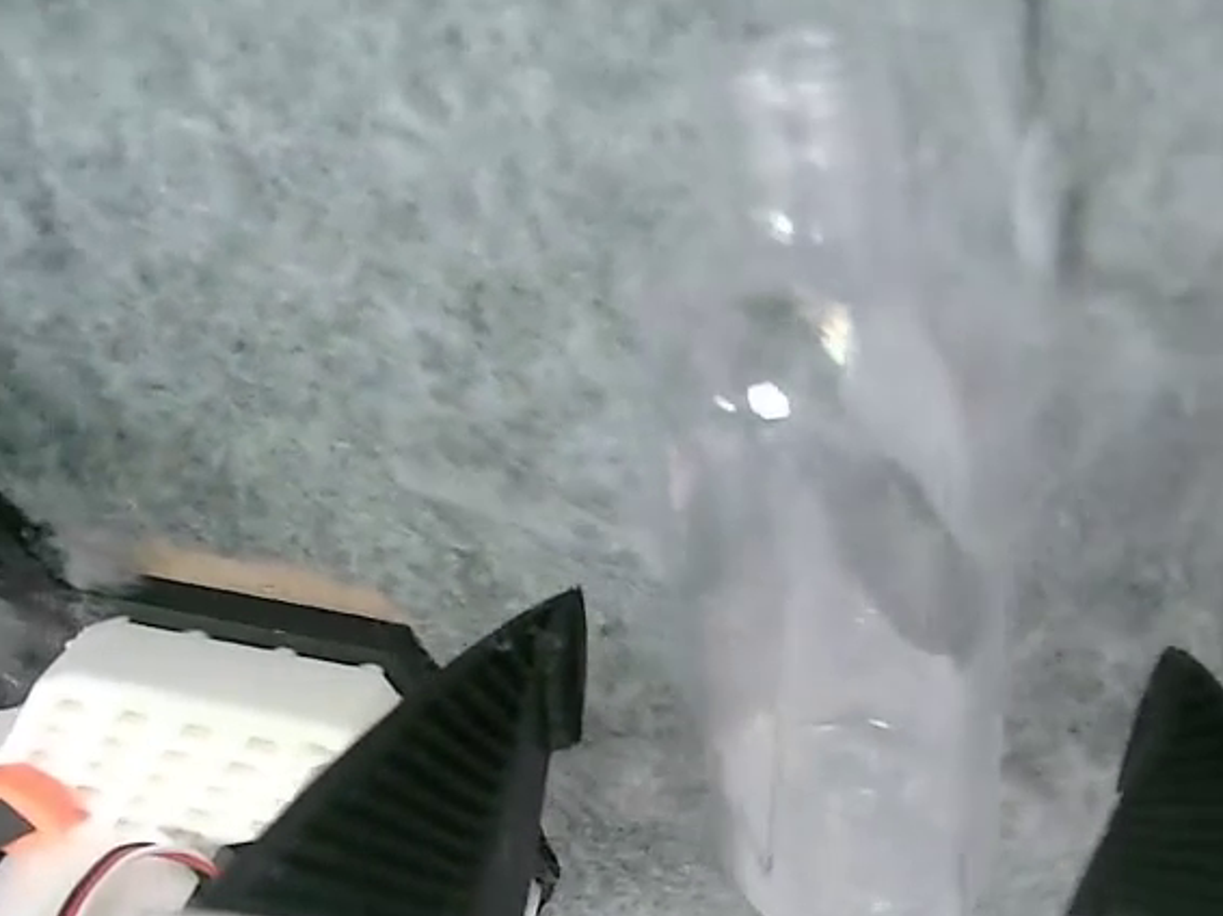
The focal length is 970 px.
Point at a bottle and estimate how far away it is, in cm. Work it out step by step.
Pixel: (835, 580)
Endpoints: (669, 523), (968, 467)
Span in pixels = √((968 − 669)² + (523 − 467)²) = 304 px
True span ≈ 4.6 cm
Distance = focal length × true span ÷ span in pixels = 970 × 4.6 ÷ 304 = 14.7 cm
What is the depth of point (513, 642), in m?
0.119
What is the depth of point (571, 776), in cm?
18.4
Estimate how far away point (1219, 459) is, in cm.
13.5
